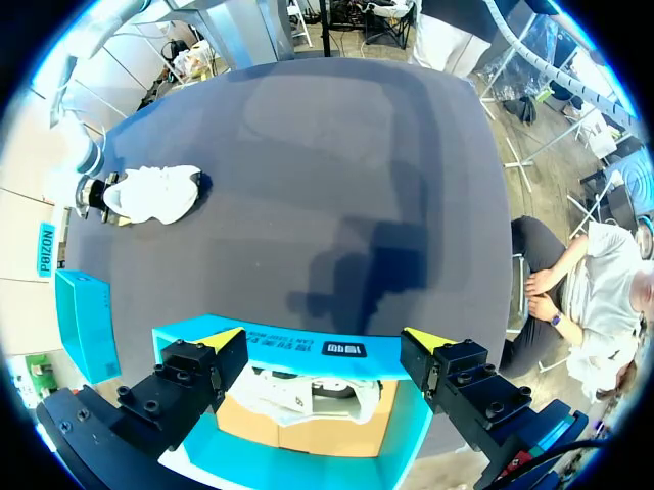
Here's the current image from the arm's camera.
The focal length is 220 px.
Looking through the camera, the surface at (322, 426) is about 12.1 inches away.
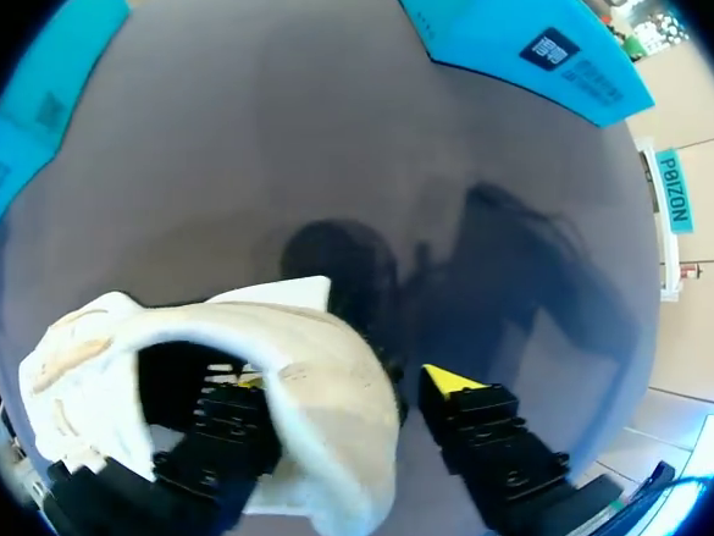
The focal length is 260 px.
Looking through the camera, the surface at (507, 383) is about 6.9 inches away.
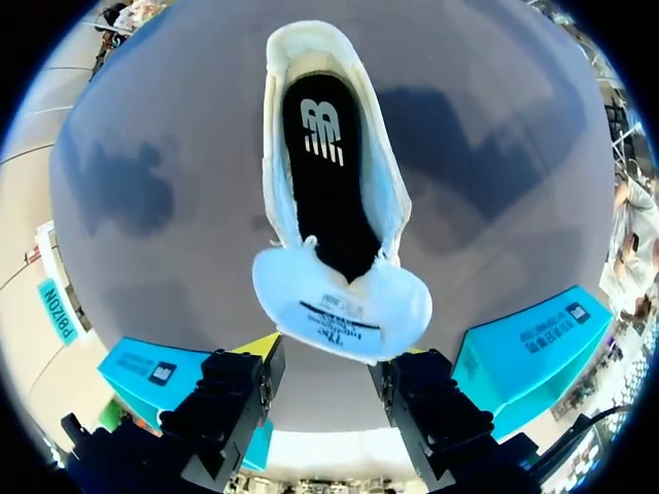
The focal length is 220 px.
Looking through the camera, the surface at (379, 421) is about 15.0 inches away.
